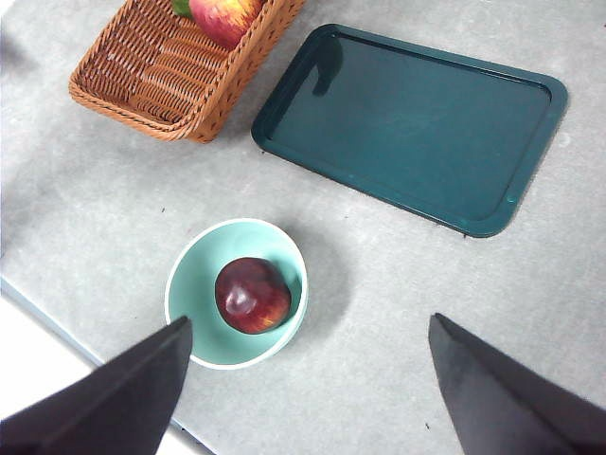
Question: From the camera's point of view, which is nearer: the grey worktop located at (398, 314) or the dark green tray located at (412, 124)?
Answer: The grey worktop

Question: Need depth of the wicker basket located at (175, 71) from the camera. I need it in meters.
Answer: About 0.51 meters

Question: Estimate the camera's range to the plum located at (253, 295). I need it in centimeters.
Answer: About 33 centimeters

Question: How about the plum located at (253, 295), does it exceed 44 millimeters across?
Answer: Yes

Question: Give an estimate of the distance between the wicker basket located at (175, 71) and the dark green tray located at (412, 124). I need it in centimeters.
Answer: About 29 centimeters

